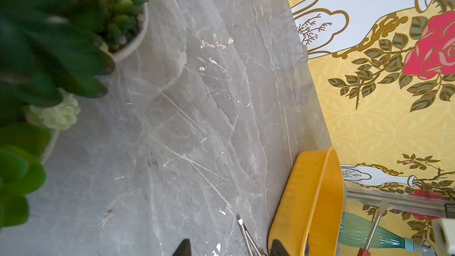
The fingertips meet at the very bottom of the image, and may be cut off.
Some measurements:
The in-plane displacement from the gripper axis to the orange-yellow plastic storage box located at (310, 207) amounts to 0.128 metres to the right and 0.124 metres down.
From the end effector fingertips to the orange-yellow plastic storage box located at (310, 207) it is 0.235 metres.
